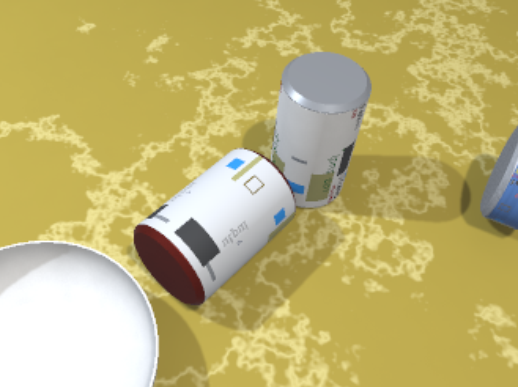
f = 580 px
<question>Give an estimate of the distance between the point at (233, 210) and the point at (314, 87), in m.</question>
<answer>0.106</answer>
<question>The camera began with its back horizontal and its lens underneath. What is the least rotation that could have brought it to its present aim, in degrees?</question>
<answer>38</answer>
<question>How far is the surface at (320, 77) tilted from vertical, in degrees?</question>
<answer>90</answer>
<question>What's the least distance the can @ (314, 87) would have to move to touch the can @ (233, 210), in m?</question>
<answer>0.020</answer>
